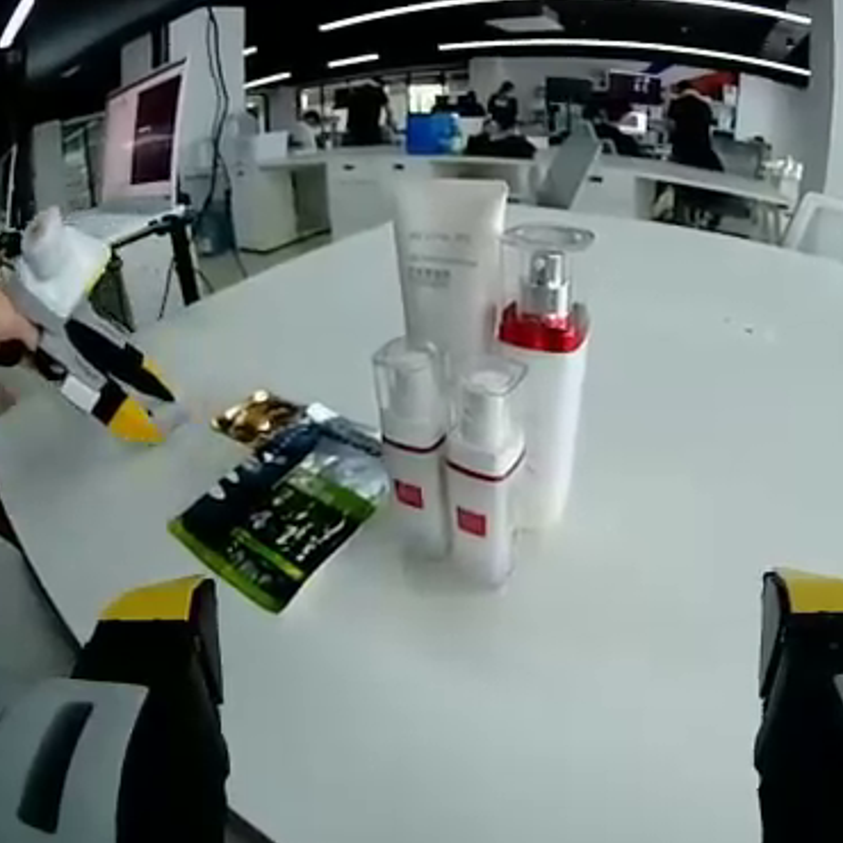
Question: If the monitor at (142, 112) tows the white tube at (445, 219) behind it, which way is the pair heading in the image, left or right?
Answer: left

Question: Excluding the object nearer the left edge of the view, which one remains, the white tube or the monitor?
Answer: the white tube

